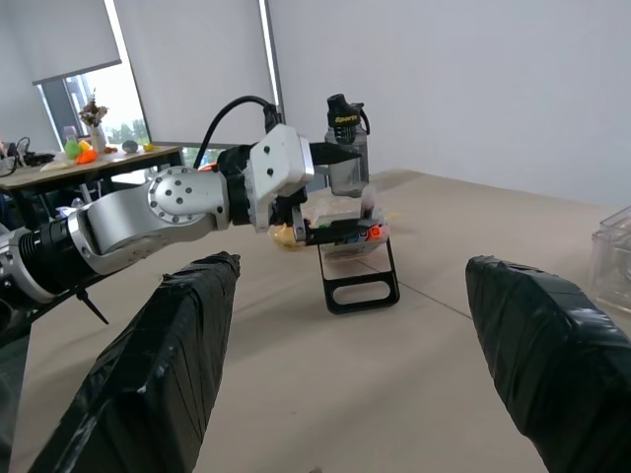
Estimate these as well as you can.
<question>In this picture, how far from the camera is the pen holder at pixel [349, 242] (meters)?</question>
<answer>about 0.393 meters</answer>
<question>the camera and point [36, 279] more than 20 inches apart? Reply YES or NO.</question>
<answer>NO</answer>
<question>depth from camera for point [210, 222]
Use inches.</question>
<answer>about 12.8 inches</answer>
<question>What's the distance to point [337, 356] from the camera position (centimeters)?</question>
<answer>about 33.7 centimeters</answer>
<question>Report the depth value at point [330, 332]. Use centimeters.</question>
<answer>about 36.9 centimeters</answer>
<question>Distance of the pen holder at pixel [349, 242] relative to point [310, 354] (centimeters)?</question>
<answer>about 11.6 centimeters</answer>
